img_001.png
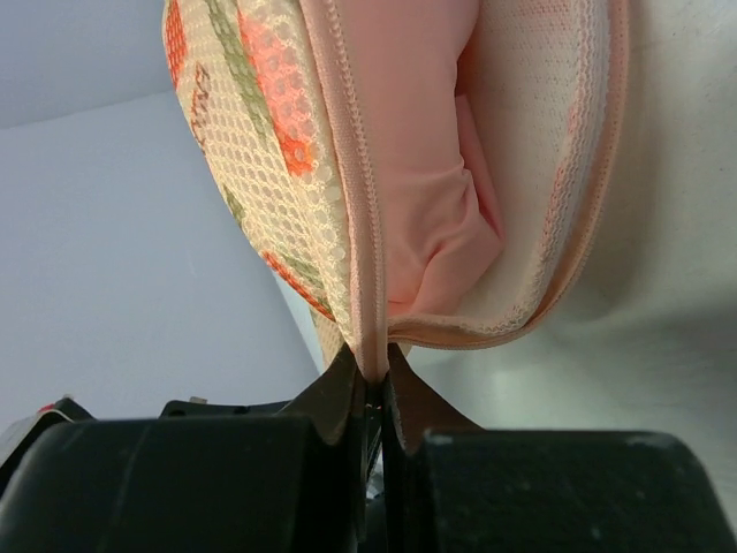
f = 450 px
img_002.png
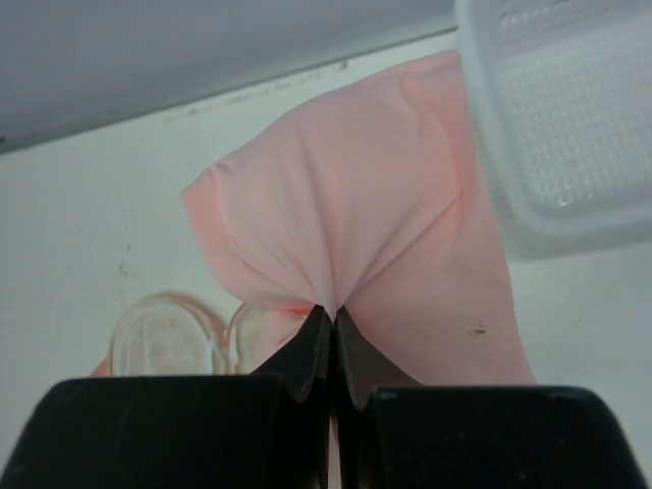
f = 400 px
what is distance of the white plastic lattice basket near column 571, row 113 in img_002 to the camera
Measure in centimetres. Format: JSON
{"value_cm": 45.0}
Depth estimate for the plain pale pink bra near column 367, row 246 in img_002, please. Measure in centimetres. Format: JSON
{"value_cm": 15.7}
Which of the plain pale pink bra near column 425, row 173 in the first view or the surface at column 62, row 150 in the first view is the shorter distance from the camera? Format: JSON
{"value": "plain pale pink bra near column 425, row 173 in the first view"}
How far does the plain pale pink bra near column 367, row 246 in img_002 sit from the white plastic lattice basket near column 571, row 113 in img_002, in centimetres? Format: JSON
{"value_cm": 41.5}
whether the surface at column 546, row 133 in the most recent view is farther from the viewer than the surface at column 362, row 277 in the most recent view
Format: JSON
{"value": true}
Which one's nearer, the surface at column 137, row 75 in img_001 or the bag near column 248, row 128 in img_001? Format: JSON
{"value": "bag near column 248, row 128 in img_001"}
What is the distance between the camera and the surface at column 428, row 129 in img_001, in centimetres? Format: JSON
{"value_cm": 10.8}
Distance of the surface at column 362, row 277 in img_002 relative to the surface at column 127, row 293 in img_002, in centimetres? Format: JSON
{"value_cm": 51.1}
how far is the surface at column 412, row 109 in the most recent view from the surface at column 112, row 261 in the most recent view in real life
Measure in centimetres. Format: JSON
{"value_cm": 54.3}
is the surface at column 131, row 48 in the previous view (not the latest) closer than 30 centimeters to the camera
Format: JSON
{"value": false}
